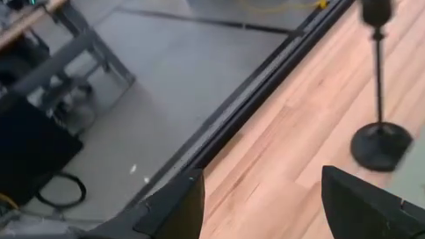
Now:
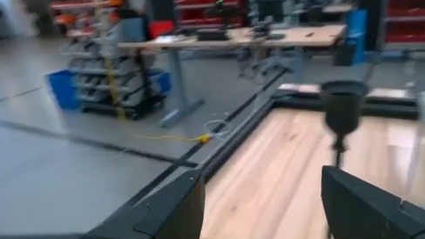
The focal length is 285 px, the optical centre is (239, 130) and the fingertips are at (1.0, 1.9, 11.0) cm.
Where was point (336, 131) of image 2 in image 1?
[372, 24]
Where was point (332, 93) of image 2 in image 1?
out of view
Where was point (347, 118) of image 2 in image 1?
[379, 15]
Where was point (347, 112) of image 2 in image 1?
[379, 9]
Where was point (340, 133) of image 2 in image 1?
[376, 26]
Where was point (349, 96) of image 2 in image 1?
out of view
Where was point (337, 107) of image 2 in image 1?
[369, 6]
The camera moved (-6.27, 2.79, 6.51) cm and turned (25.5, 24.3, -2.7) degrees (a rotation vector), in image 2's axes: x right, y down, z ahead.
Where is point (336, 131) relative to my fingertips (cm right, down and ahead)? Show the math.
In image 1: (372, 24)
Lens distortion: small
Corrected for the turn = (372, 24) rotated by (-25.5, -24.3, 2.7) degrees = (239, 163)
Shift in x = 239 - 336 = -97 px
Pixels from centre = 239 - 239 = 0 px
Depth = (focal length × move right - pixels from centre × move ahead) / shift = (285 × (-6.27) - 0 × 6.51) / (-97) = (-1786.95 - 0) / (-97) = -1786.95 / (-97) = 18.4 cm
Right of the camera = (x - centre x) × depth / focal length = (336 - 239) × 18.4 / 285 = 6.3 cm
Down from the camera = (y - centre y) × depth / focal length = (131 - 130) × 18.4 / 285 = 0.1 cm
From the fingertips = (right, down, depth) - fingertips = (6.3, 0.1, 18.4) - (1.0, 1.9, 11.0) = (5.3, -1.8, 7.4) cm
Between the fingers? no
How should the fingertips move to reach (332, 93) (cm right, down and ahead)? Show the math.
In image 1: out of view, so can't triangulate
Depth by eye ≈ 17.3 cm
Right of the camera = (x - centre x) × depth / focal length = (332 - 239) × 17.3 / 285 = 5.6 cm
Down from the camera = (y - centre y) × depth / focal length = (93 - 130) × 17.3 / 285 = -2.2 cm
From the fingertips = (right, down, depth) - fingertips = (5.6, -2.2, 17.3) - (1.0, 1.9, 11.0) = (4.6, -4.1, 6.3) cm
Between the fingers? no
